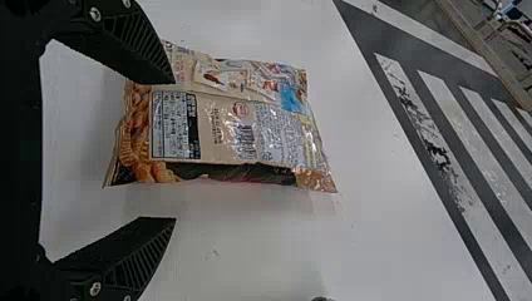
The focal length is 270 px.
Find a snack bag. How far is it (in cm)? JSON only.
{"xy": [220, 127], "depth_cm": 22.9}
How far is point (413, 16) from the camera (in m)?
4.314
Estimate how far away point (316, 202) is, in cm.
30.5
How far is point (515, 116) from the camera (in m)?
4.149
